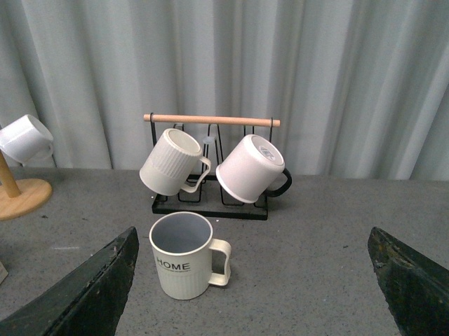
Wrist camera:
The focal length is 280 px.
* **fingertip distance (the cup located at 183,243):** 36 centimetres.
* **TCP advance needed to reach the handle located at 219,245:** 19 centimetres.
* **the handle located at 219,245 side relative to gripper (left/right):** Left.
